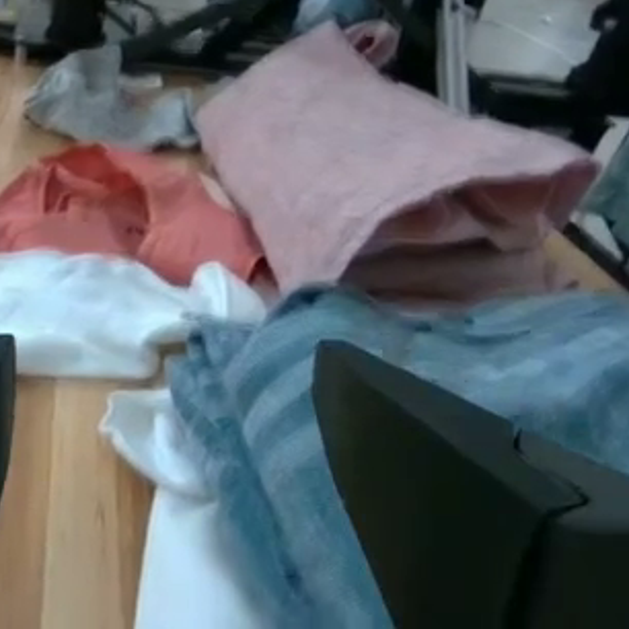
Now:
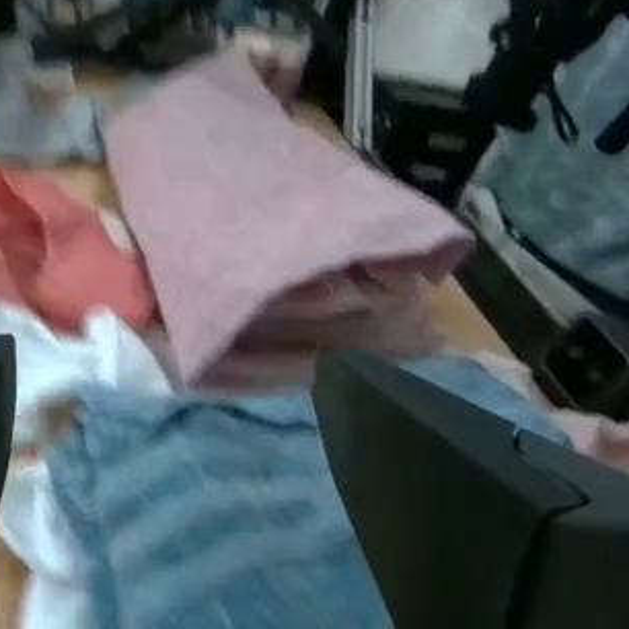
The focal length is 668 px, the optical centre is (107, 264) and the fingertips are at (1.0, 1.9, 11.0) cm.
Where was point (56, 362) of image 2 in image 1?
[162, 307]
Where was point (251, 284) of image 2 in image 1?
[363, 213]
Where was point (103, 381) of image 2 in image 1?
[215, 314]
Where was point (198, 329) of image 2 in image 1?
[309, 263]
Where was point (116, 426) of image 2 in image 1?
[235, 335]
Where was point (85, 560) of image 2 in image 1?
[212, 462]
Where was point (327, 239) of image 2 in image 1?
[441, 166]
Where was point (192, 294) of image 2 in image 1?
[299, 232]
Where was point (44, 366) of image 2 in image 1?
[150, 312]
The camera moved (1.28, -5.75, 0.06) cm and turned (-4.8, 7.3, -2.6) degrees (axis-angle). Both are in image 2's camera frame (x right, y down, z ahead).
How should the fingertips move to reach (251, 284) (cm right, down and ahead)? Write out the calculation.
Same point in image 1: (363, 213)
Lens distortion: small
Corrected for the turn = (363, 213) rotated by (4.8, -7.3, 2.6) degrees = (274, 169)
Parallax in y = 169 - 284 = -115 px
Pixels from centre = 169 - 264 = -95 px
Depth = (focal length · move down - pixels from centre · move ahead) / parallax = (668 · (-5.75) - (-95) · 0.06) / (-115) = (-3841 - (-5.7)) / (-115) = -3835.3 / (-115) = 33.4 cm
Right of the camera = (x - centre x) · depth / focal length = (251 - 107) · 33.4 / 668 = 7.2 cm
Down from the camera = (y - centre y) · depth / focal length = (284 - 264) · 33.4 / 668 = 1.0 cm
From the fingertips = (right, down, depth) - fingertips = (7.2, 1.0, 33.4) - (1.0, 1.9, 11.0) = (6.2, -0.9, 22.4) cm
Would closing now pinch that exact spot? no
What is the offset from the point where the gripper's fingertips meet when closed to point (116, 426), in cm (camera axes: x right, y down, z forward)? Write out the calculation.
Same point in image 1: (235, 335)
Lens distortion: small
Corrected for the turn = (235, 335) rotated by (4.8, -7.3, 2.6) degrees = (146, 282)
Parallax in y = 282 - 426 = -144 px
Pixels from centre = 282 - 264 = 18 px
Depth = (focal length · move down - pixels from centre · move ahead) / parallax = (668 · (-5.75) - 18 · 0.06) / (-144) = (-3841 - 1.08) / (-144) = -3842.08 / (-144) = 26.7 cm
Right of the camera = (x - centre x) · depth / focal length = (116 - 107) · 26.7 / 668 = 0.4 cm
Down from the camera = (y - centre y) · depth / focal length = (426 - 264) · 26.7 / 668 = 6.5 cm
From the fingertips = (right, down, depth) - fingertips = (0.4, 6.5, 26.7) - (1.0, 1.9, 11.0) = (-0.6, 4.6, 15.7) cm
Would closing now pinch that exact spot? no
